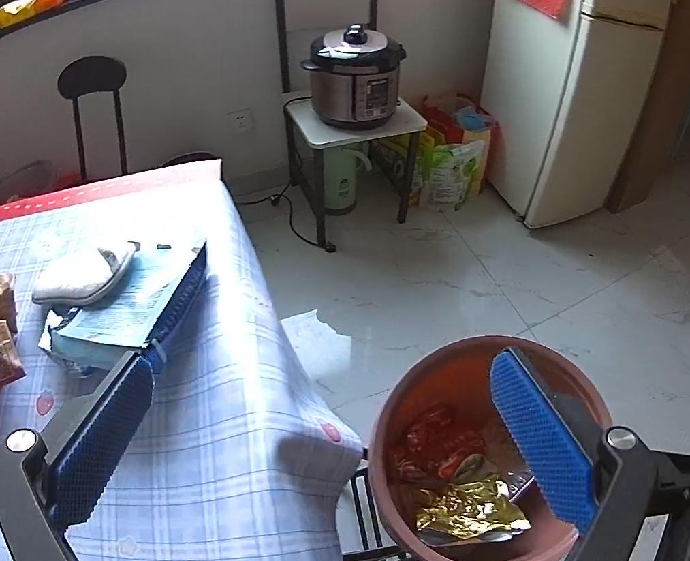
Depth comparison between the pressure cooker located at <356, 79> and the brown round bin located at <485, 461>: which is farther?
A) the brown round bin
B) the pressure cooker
B)
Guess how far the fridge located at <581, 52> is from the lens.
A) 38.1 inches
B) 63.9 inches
A)
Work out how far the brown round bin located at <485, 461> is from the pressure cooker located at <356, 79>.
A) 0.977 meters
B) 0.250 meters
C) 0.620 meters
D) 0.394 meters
A)
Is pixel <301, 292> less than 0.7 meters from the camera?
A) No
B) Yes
A)
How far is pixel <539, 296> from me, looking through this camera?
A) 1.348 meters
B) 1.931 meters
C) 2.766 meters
A)
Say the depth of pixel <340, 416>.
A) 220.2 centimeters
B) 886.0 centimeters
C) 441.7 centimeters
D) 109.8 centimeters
D)
